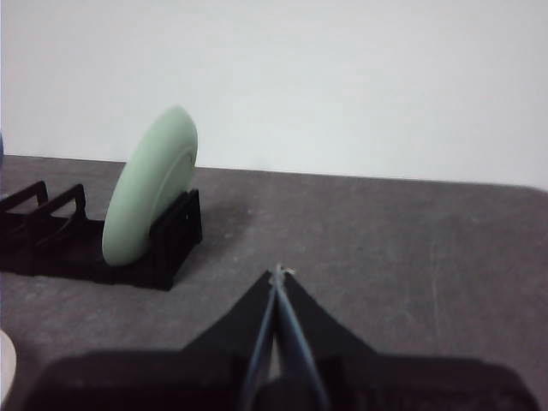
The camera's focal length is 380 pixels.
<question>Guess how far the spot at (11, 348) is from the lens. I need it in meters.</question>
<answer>It's about 0.334 meters away.</answer>
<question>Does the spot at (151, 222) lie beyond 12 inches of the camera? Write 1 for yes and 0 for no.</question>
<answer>1</answer>
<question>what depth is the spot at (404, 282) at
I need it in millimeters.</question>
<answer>It's 461 millimeters away.</answer>
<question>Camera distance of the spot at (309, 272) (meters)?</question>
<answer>Roughly 0.477 meters.</answer>
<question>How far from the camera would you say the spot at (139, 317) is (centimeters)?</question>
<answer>Estimated at 40.0 centimeters.</answer>
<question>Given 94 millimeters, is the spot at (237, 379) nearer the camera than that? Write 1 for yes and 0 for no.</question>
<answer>1</answer>
